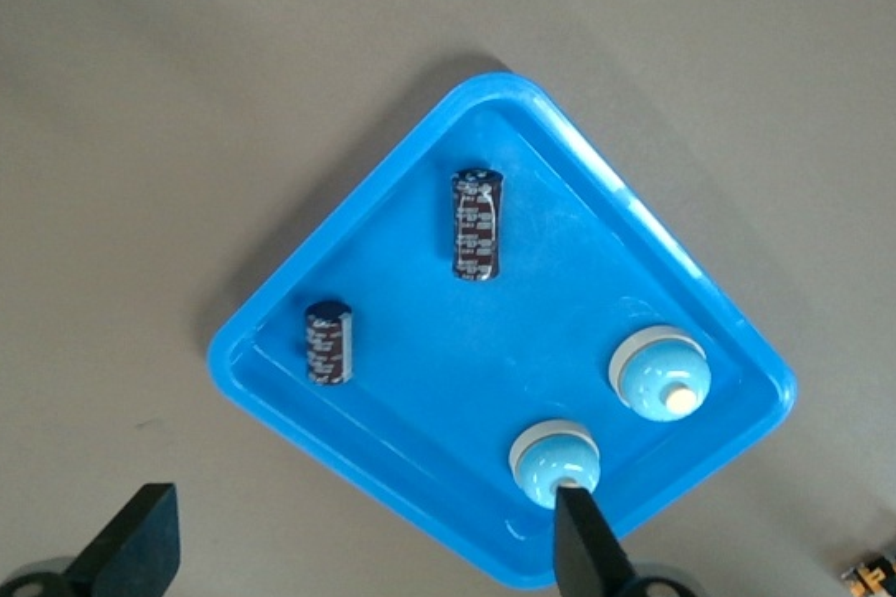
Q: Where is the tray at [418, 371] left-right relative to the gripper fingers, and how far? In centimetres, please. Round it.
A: 2 centimetres to the right
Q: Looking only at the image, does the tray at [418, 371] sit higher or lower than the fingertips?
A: higher
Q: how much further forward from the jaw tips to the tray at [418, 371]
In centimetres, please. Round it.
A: 27 centimetres
